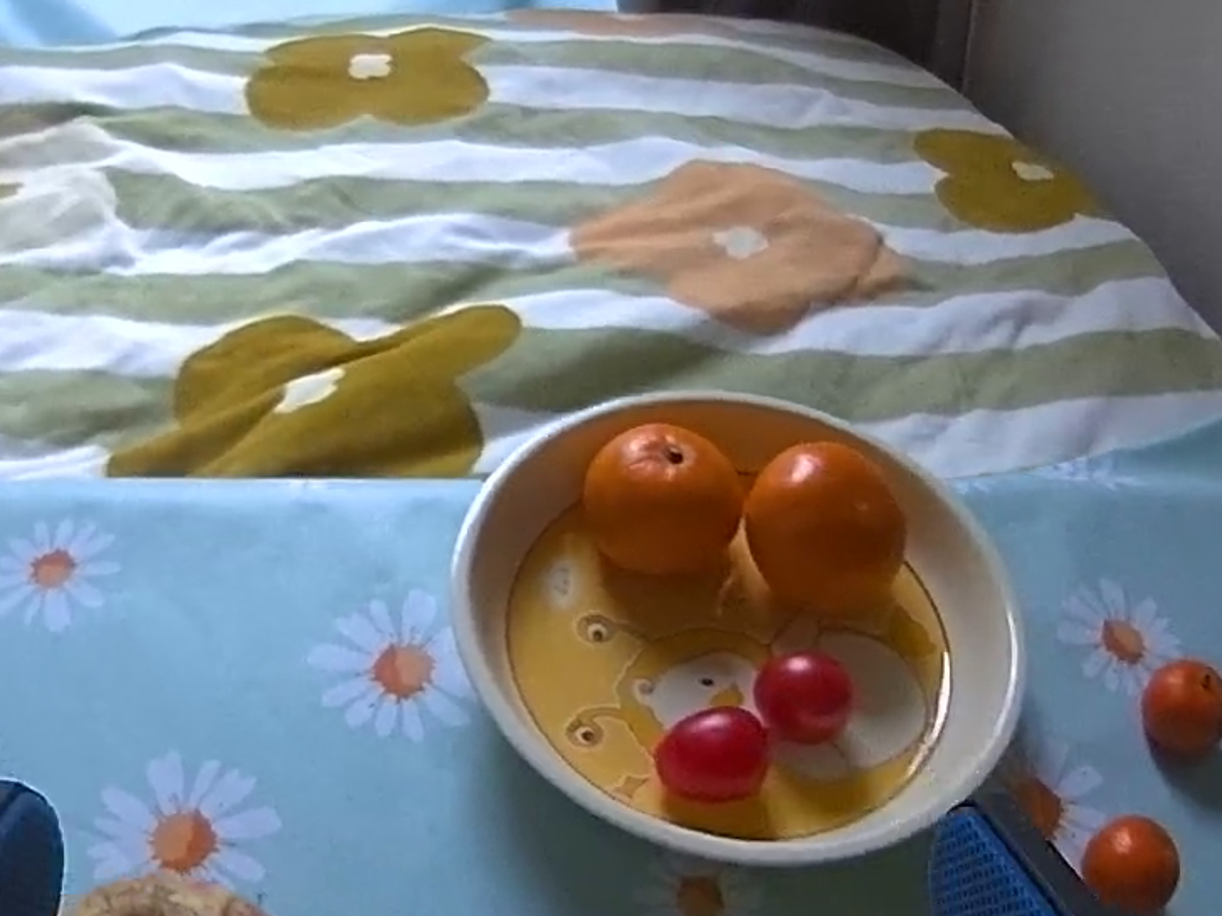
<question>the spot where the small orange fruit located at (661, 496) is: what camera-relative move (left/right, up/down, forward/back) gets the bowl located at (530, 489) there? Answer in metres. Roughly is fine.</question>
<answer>0.04 to the right, then 0.00 down, then 0.03 back</answer>
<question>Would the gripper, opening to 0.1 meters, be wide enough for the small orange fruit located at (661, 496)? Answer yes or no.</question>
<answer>Yes</answer>
